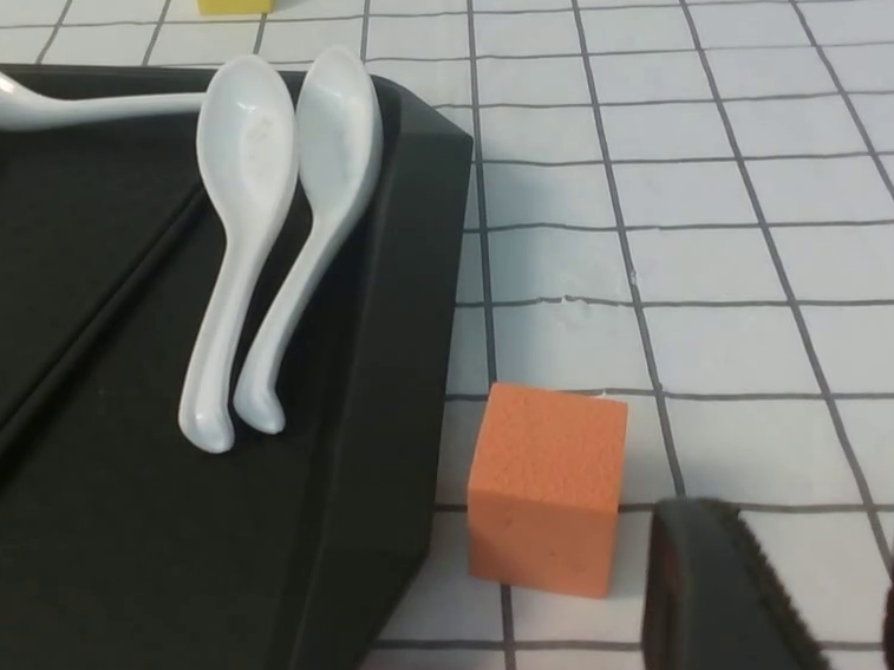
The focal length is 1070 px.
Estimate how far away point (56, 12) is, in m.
0.58
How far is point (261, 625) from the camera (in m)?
0.28
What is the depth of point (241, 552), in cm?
29.8
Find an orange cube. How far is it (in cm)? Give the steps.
Position in the image: (546, 486)
Opposite edges: (532, 587), (556, 391)
Size in pixels = √((556 - 532)² + (587 - 391)²) = 197 px
Actual size ≈ 5.3 cm
Depth = focal length × actual size / size in pixels = 1070 × 5.3 / 197 = 28.8 cm
